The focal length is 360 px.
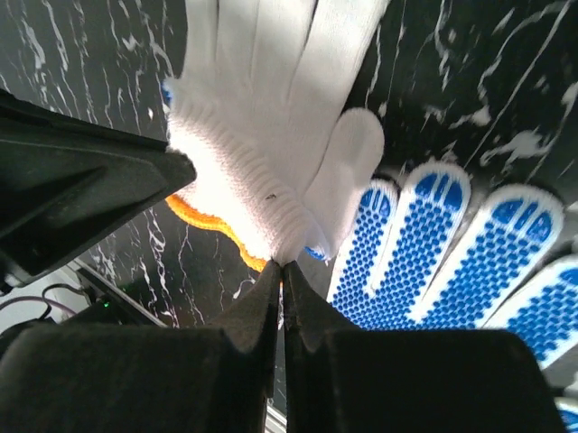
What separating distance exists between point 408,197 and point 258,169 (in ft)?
0.227

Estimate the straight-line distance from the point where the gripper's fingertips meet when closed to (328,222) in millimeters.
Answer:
38

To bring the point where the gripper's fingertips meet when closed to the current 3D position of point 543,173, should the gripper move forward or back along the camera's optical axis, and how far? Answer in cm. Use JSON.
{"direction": "back", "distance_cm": 2.1}

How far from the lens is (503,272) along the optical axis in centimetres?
14.7

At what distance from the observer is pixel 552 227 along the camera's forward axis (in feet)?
0.436

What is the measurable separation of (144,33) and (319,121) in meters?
0.146

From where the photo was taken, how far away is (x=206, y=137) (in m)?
0.150

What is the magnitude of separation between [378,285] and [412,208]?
0.165 feet

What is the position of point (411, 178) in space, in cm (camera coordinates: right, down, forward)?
(5.5, -1.9, 15.9)

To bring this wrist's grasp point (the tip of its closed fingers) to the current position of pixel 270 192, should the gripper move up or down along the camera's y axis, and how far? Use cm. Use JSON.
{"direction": "up", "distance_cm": 3.1}

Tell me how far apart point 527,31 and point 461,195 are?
0.062 m

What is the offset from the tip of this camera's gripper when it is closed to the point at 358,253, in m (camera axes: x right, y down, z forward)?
(0.039, -0.002, 0.042)

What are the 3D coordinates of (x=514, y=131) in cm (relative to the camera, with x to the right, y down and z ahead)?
(8.2, -3.3, 12.9)

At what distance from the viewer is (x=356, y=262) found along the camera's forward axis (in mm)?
194

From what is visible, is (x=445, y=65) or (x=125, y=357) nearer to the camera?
(x=125, y=357)

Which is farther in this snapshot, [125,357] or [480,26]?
[480,26]

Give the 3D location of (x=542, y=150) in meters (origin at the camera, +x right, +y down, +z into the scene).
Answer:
(0.091, -0.025, 0.126)

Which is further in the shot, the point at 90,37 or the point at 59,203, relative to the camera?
the point at 90,37

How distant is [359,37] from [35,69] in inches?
14.03

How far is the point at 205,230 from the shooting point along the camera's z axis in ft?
0.927

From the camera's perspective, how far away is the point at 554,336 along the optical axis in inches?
5.84

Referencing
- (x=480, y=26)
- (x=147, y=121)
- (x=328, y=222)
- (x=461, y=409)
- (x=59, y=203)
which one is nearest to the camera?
(x=461, y=409)

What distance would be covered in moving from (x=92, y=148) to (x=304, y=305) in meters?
0.108

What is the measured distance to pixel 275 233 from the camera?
0.138 metres

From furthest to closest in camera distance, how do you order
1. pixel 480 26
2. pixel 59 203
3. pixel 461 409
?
pixel 59 203 > pixel 480 26 > pixel 461 409

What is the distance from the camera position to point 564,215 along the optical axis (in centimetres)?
13.0

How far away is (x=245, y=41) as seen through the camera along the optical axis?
0.581 ft
